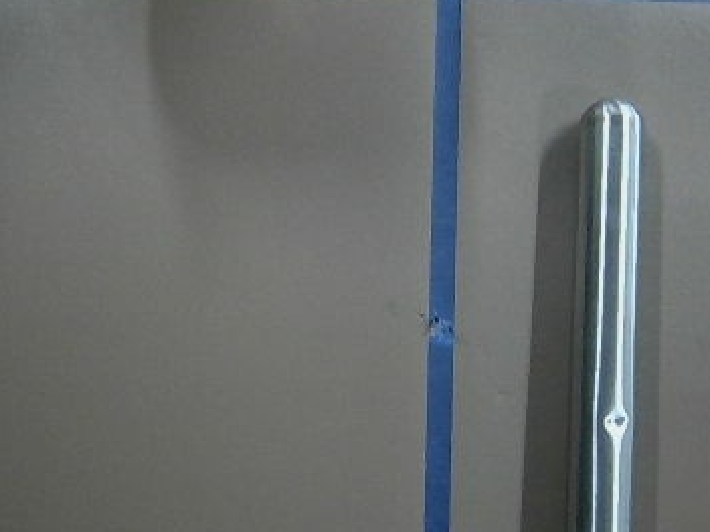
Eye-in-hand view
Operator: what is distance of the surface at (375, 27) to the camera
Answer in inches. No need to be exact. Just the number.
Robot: 14
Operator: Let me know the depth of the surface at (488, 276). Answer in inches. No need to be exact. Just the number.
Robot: 14
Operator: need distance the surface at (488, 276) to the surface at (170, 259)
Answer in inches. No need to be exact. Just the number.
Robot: 5
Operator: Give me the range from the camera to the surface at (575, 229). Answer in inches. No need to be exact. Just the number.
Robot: 14
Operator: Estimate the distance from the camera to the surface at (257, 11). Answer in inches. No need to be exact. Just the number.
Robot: 14
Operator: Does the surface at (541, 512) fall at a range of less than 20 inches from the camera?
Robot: yes
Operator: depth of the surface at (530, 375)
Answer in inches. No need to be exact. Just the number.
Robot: 14
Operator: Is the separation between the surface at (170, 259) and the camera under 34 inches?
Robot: yes
